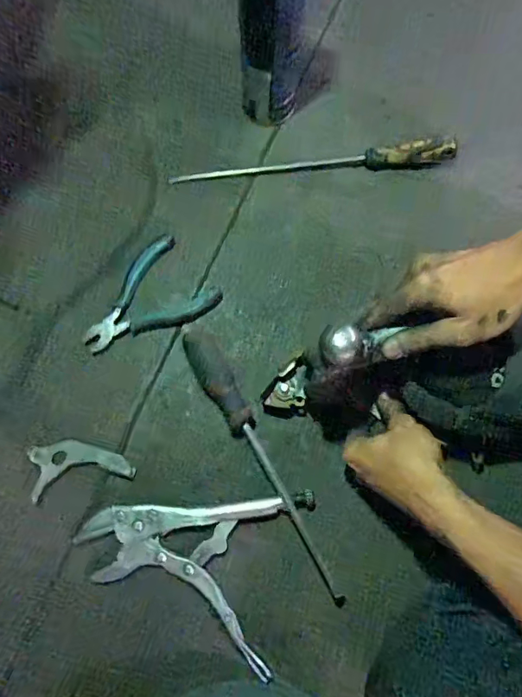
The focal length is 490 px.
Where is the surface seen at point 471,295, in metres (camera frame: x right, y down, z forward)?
(0.161, -0.041, 0.372)

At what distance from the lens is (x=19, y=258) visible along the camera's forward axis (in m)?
0.549

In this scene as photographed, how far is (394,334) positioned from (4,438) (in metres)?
0.415

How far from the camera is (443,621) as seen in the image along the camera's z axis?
40.4 cm

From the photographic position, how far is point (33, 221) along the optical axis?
1.815 ft

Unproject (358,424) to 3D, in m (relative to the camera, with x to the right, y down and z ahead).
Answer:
(0.103, 0.080, 0.513)

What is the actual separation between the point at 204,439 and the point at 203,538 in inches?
3.89

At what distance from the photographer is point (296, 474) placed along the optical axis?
1.630ft

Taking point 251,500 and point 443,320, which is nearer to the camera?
point 443,320

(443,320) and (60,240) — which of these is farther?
(60,240)

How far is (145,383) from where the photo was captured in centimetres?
52.9

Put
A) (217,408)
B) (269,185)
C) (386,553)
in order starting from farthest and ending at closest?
(269,185)
(217,408)
(386,553)

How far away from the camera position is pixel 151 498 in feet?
1.620

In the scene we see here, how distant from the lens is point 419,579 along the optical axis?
1.440 feet

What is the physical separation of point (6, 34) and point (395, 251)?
49.0 cm

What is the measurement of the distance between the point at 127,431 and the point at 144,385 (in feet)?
0.169

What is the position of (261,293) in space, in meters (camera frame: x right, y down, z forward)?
(0.000, -0.063, 0.555)

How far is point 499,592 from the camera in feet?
1.109

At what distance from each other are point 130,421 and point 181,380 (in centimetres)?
6.9

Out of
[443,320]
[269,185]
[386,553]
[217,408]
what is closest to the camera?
[443,320]

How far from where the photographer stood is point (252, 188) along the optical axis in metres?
0.580

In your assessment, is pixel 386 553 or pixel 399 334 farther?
pixel 386 553

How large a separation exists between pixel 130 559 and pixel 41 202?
40.1 cm
